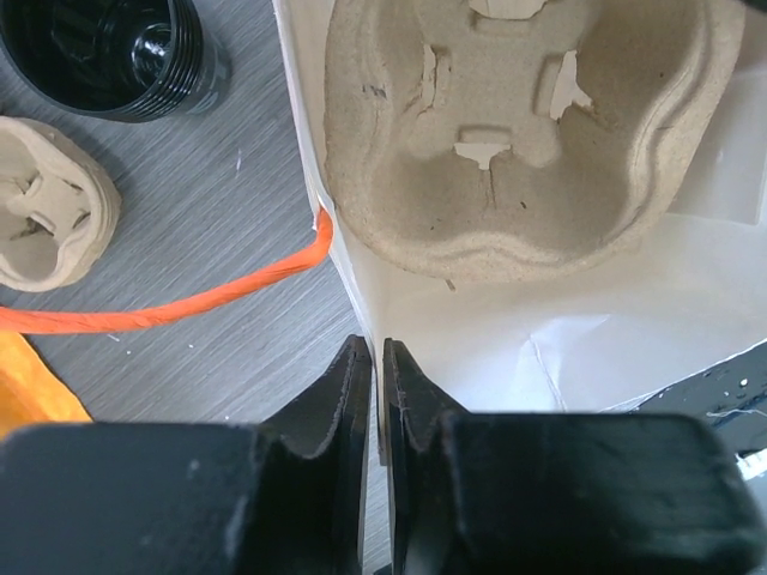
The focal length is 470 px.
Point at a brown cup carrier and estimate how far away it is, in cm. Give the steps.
Position in the image: (60, 200)
Edge pixels: (60, 133), (60, 285)
Size in pixels = 285 - 133 = 152 px
Real size ≈ 10.4 cm
Depth = focal length · real size / size in pixels = 470 · 10.4 / 152 = 32.2 cm
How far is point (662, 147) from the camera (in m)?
0.142
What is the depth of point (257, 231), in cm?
38.2
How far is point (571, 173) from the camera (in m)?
0.167
